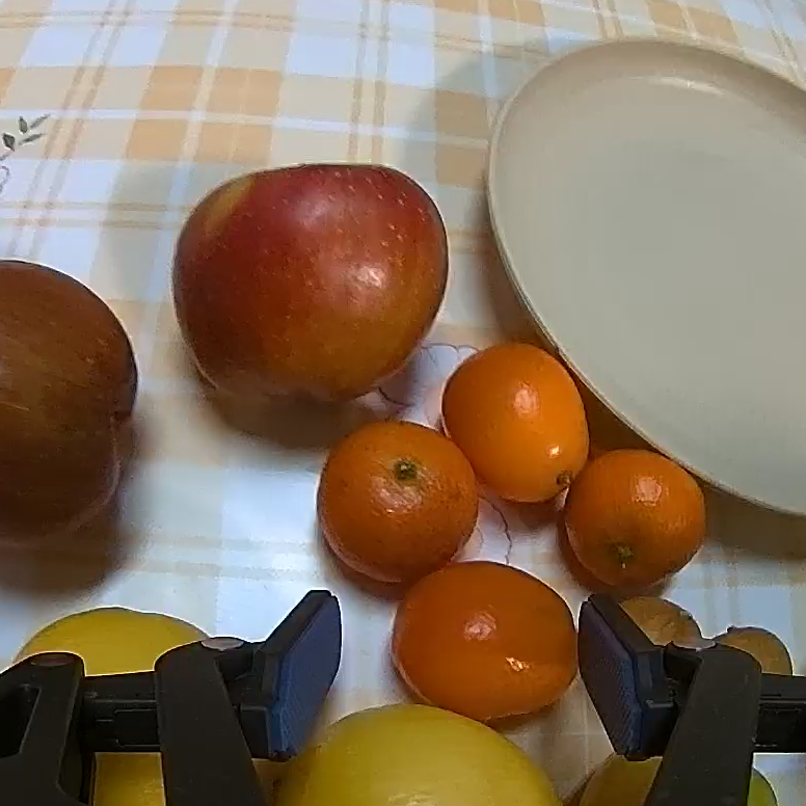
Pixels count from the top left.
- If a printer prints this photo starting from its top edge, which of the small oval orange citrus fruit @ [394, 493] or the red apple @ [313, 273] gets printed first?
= the red apple
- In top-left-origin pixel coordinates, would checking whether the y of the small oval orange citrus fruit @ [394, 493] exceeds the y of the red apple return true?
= yes
